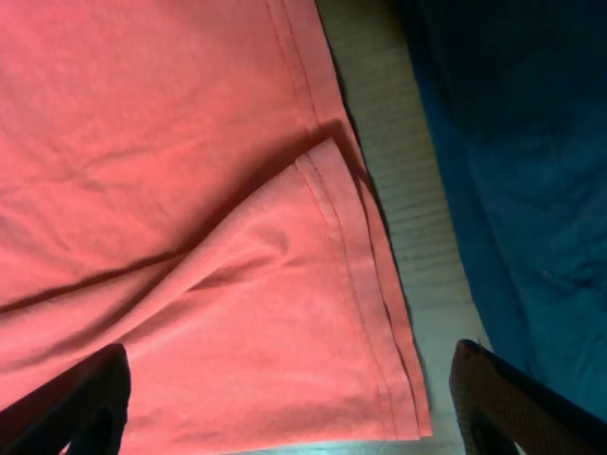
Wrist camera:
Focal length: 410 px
<question>Pixel column 1, row 242 — depth?</question>
<answer>Approx. 217 mm.</answer>
<question>What is the depth value of pixel column 445, row 381?</question>
<answer>Approx. 223 mm.</answer>
<question>Distance of pixel column 490, row 329 from the lens?</question>
<answer>Approx. 185 mm.</answer>
<question>How far into the scene is pixel column 229, row 274, counting from the camera?</question>
<answer>Approx. 212 mm.</answer>
